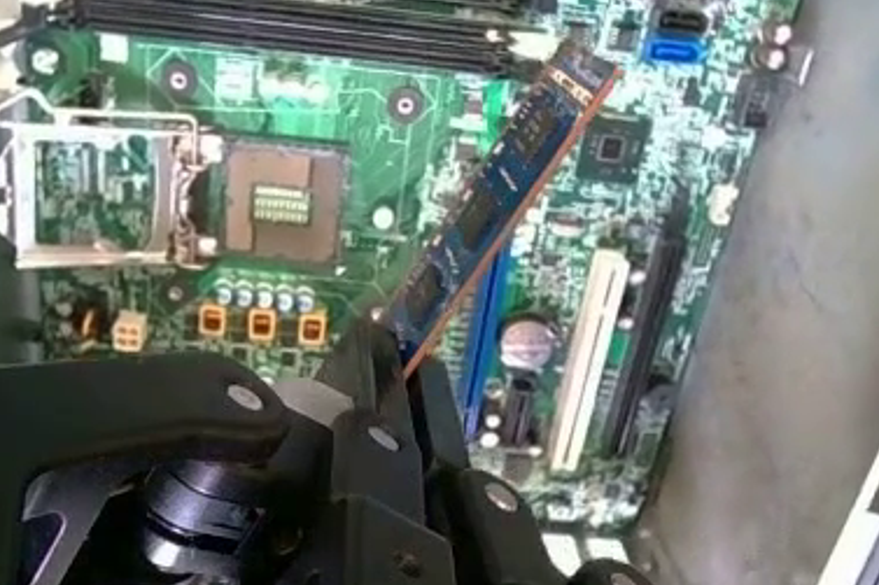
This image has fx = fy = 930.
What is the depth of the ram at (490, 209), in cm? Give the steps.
True size: about 5.4 cm
Endpoints: (401, 343), (594, 54)
Apparent size = sqrt((594 - 401)^2 + (343 - 54)^2) = 348 px
Distance = focal length * true size / apparent size = 930 * 5.4 / 348 = 14.4 cm
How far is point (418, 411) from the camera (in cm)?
14.5
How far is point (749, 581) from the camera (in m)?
0.301
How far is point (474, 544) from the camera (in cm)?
11.4
